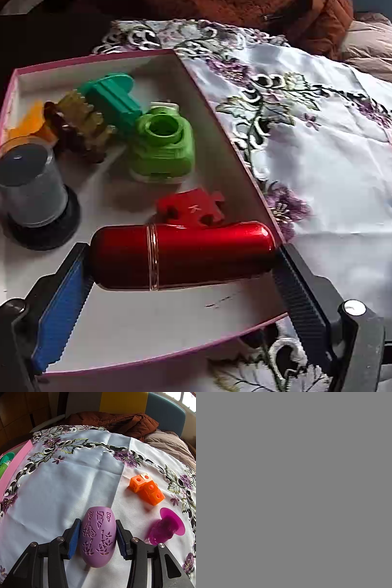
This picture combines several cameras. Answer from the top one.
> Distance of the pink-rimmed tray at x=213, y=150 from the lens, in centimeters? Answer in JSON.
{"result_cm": 25.4}
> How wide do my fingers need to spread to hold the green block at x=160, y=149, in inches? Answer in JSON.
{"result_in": 2.0}
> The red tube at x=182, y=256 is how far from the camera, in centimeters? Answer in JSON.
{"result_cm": 10.4}
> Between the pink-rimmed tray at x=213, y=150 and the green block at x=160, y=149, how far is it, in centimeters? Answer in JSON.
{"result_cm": 5.8}
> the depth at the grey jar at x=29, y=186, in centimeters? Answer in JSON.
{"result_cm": 15.5}
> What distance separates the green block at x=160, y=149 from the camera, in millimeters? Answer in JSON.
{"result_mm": 214}
